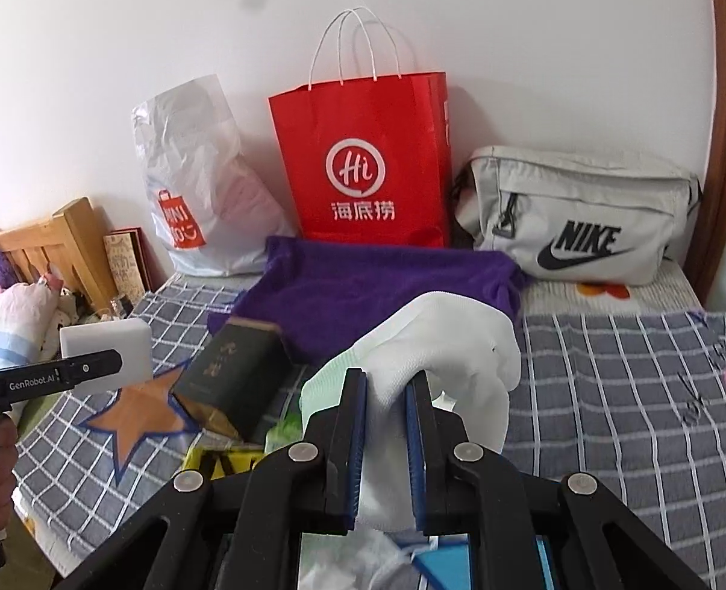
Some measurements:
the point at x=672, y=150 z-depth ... 430 millimeters.
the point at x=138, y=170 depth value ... 752 millimeters.
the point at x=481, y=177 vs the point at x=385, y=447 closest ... The point at x=385, y=447.
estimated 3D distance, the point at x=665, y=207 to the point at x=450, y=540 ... 492 millimeters.
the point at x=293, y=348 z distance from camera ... 413 millimeters.
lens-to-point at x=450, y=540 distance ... 244 millimeters.
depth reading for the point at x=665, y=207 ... 379 millimeters.
